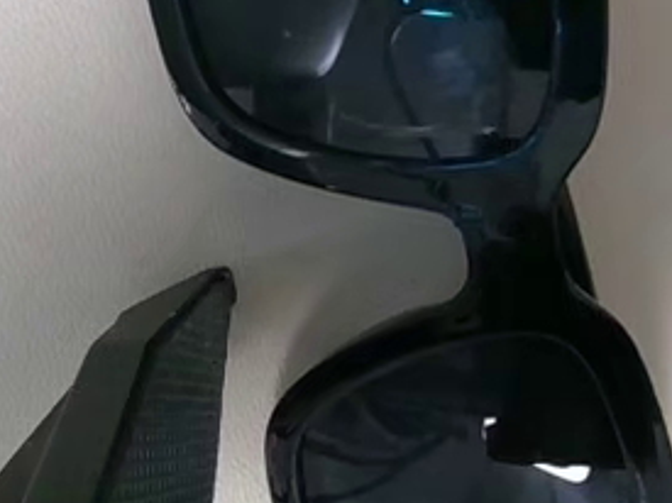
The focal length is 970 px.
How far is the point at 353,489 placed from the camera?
138mm

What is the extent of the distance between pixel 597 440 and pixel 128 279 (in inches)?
2.67

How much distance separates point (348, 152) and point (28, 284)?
0.148 feet

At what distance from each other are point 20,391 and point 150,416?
4.2 centimetres

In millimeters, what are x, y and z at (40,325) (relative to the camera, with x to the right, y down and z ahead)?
(-39, 10, 131)

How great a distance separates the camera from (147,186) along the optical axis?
0.422 ft

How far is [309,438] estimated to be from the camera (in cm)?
13.6

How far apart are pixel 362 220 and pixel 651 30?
0.157 feet

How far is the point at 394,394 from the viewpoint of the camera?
0.133 metres

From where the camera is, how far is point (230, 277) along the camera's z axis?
0.131 m

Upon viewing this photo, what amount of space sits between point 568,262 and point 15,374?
0.076 metres

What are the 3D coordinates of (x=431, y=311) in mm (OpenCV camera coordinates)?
(14, 8, 135)

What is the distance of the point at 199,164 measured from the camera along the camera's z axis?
12.9 cm

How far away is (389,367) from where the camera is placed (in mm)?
132

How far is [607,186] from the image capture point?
13.4 centimetres

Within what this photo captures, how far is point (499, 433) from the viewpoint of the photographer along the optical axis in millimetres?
133

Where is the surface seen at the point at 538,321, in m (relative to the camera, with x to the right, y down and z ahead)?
(0.028, 0.009, 0.129)

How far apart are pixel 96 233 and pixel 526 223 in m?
0.057
